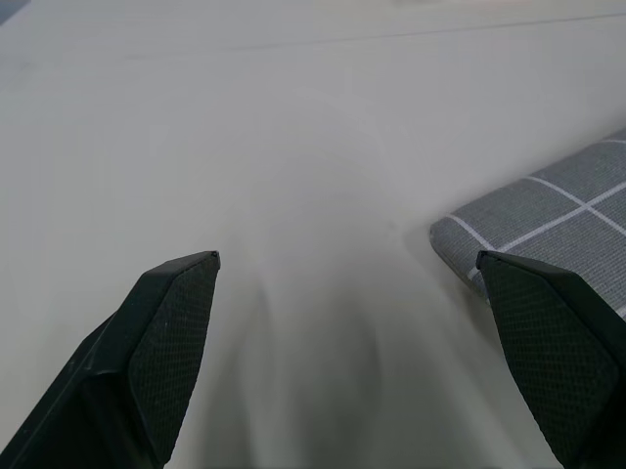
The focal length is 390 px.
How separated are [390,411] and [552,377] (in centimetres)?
4.9

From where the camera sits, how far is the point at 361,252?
147mm

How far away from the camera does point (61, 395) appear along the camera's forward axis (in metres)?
0.05

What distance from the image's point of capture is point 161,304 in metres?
0.07

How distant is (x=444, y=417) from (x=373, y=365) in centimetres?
2.4

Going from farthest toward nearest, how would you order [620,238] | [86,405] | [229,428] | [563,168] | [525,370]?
[563,168]
[620,238]
[229,428]
[525,370]
[86,405]

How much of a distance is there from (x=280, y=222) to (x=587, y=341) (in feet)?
0.38

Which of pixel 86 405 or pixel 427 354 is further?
pixel 427 354

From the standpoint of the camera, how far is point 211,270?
10.1cm

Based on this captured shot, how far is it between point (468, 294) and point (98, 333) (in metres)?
0.11

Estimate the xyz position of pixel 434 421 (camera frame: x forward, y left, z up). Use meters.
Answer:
(0.105, -0.034, -0.051)

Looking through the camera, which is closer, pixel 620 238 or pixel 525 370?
pixel 525 370

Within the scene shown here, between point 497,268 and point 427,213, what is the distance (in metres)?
0.07

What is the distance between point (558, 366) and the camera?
6.9 cm

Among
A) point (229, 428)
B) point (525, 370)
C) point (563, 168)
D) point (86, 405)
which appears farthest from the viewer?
point (563, 168)

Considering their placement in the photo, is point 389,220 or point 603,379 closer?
point 603,379

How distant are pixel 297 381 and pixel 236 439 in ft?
0.07

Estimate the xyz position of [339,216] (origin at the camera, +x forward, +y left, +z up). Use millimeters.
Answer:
(161, -11, 8)

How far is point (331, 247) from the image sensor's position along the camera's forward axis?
0.15 metres

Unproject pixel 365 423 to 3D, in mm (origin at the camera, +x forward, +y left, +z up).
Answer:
(106, -15, -52)

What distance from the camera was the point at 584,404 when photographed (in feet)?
0.20

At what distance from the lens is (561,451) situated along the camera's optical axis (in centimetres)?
6.8

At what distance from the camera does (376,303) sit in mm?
132
